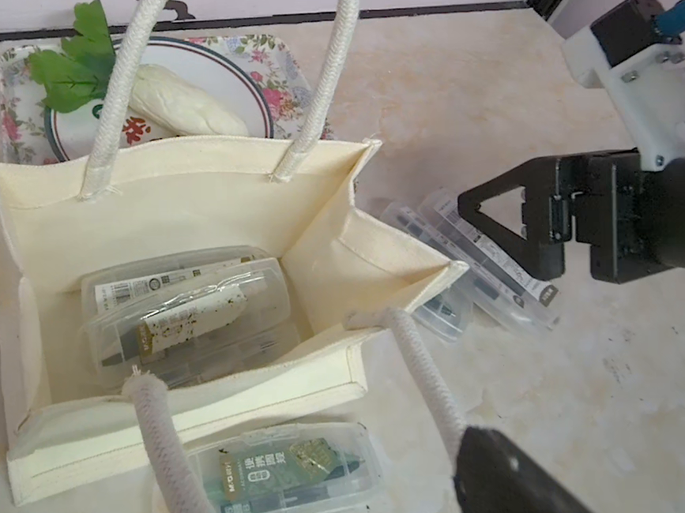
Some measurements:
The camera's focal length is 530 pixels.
which is deeper the surface at <565, 373> or the surface at <455, 61>
Answer in a sentence.
Answer:
Between the surface at <455, 61> and the surface at <565, 373>, the one that lies farther from the camera is the surface at <455, 61>.
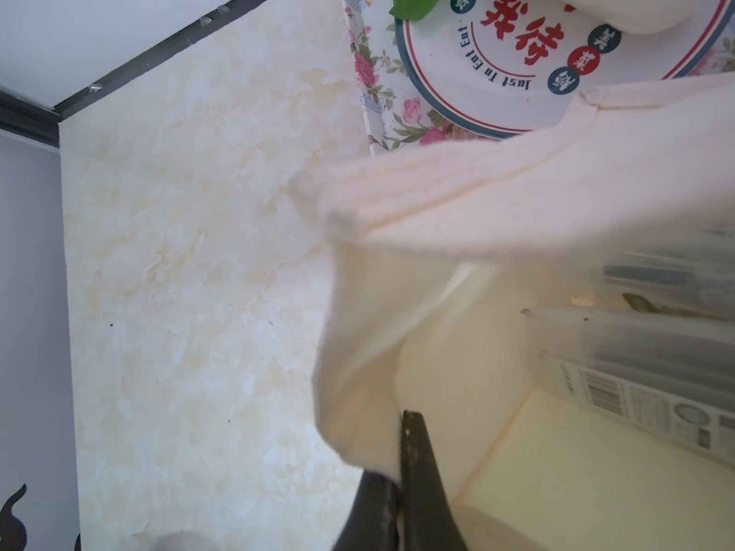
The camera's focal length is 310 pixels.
which is deeper the surface at <616, 32> or the surface at <75, 315>
Answer in a sentence.
Answer:
Between the surface at <75, 315> and the surface at <616, 32>, the one that lies farther from the camera is the surface at <75, 315>.
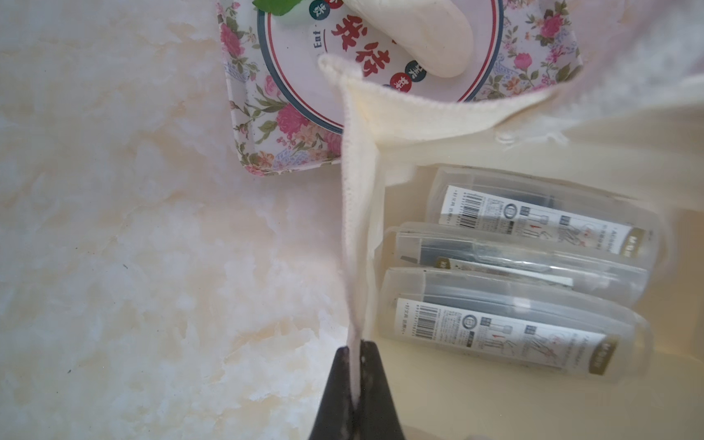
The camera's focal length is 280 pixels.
which is deeper the surface at <534, 229> or the surface at <544, 31>
Answer in a sentence.
Answer:
Between the surface at <544, 31> and the surface at <534, 229>, the one that lies farther from the camera is the surface at <544, 31>.
